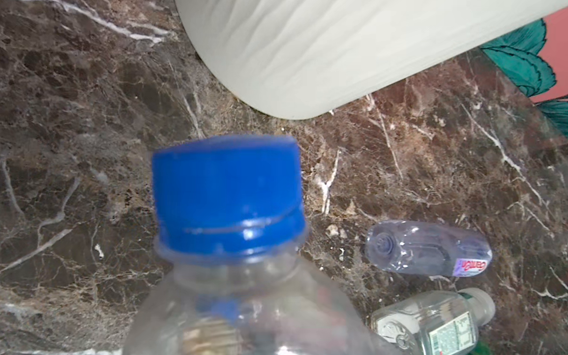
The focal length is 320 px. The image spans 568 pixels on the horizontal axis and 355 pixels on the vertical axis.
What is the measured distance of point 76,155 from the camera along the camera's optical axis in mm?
211

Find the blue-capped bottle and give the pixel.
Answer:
(245, 350)

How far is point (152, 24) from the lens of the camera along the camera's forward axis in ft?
0.860

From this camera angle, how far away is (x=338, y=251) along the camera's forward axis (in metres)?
0.334

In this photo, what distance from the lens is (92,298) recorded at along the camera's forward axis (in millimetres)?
199

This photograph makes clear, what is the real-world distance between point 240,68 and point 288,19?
67mm

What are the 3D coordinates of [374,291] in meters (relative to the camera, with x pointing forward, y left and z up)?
(0.354, -0.098, -0.119)

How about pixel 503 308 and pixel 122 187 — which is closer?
pixel 122 187

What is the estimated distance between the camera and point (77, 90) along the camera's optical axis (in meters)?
0.220

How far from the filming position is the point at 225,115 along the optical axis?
28.6 cm

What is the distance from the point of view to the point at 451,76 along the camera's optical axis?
52.1 centimetres

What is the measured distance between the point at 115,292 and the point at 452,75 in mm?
532

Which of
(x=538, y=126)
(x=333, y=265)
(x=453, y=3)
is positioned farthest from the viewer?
(x=538, y=126)

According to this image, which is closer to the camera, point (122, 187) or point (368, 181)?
point (122, 187)

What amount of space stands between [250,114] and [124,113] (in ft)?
0.368

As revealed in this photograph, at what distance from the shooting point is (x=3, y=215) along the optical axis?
0.180m

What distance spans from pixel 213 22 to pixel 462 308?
0.346 m

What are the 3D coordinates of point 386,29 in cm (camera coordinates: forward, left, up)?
(19.0, -5.5, 7.6)
